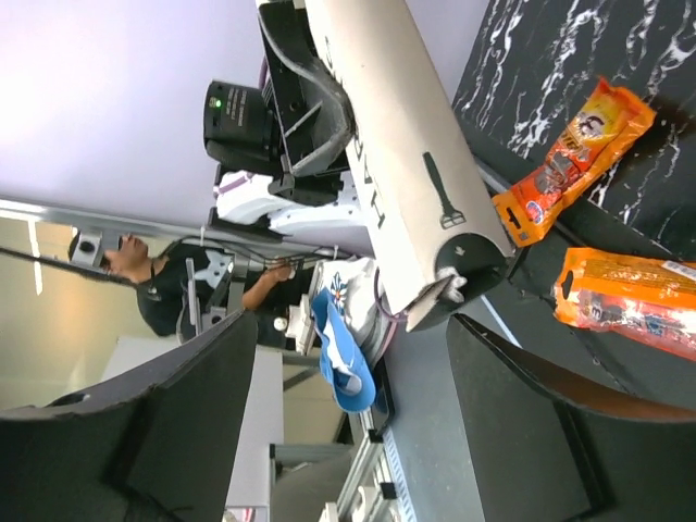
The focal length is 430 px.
**Please report the left/right offset of the orange packet at x=614, y=116 from the gripper.
(A) left 22.1 cm
(B) right 22.1 cm**
(B)

**Still short of the orange packet at x=614, y=116 after the jaws advance 10 cm straight ahead?
(A) Yes
(B) No**
(A)

